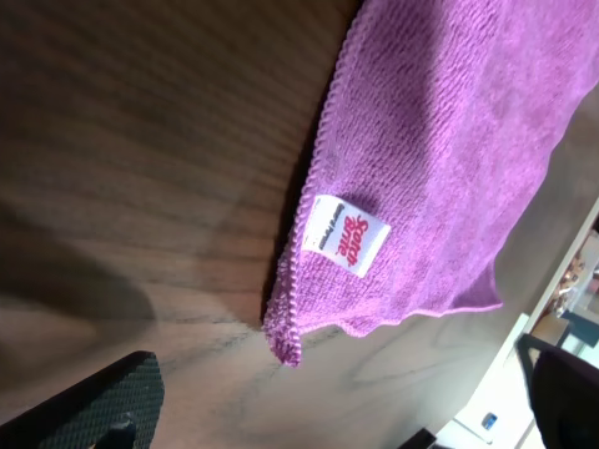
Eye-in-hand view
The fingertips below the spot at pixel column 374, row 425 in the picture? No.
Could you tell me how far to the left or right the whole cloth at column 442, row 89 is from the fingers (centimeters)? Around 3.6 cm to the right.
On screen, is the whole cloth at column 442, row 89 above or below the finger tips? The whole cloth at column 442, row 89 appears above the finger tips in the 2D image.
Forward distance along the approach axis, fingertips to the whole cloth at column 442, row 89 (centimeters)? About 7.3 cm along the axis.
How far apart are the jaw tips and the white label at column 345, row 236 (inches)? About 2.0 in from the white label at column 345, row 236.
